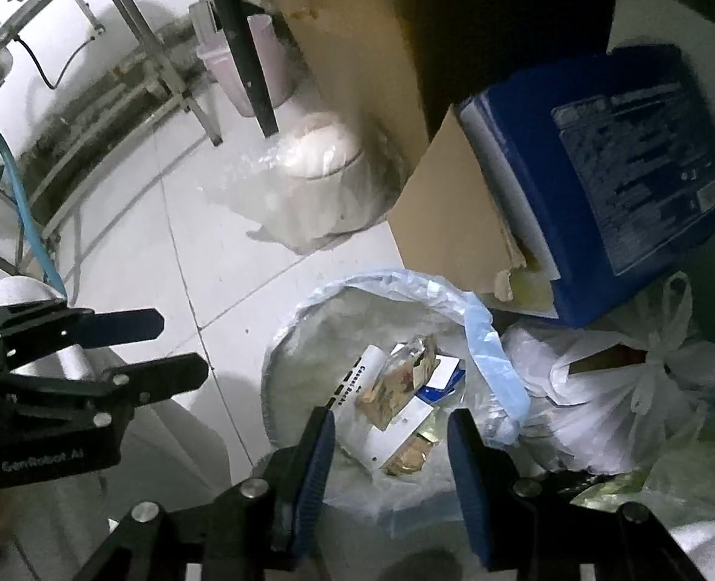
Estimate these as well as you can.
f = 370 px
Q1. Distance from the crumpled wrapper @ (397, 384) to the tied white bag @ (614, 392), in centimeters? Leave out the unit.
A1. 24.9

Q2. Based on this photo, what's the distance between the surface at (443, 537) and the blue box @ (626, 174), in centimeters? Leave out the unit.
A2. 52.5

Q3. At what distance from the camera does the blue box @ (626, 174) appear, in centimeters? Leave out the unit.
A3. 21.1

Q4. Tell me the distance from the viewpoint to the crumpled wrapper @ (397, 384). [centimeters] Leave out the unit.
A4. 43.4

Q5. How far does the surface at (308, 128) lie from the point of view of this shot, in centimeters? Leave out the unit.
A5. 57.9

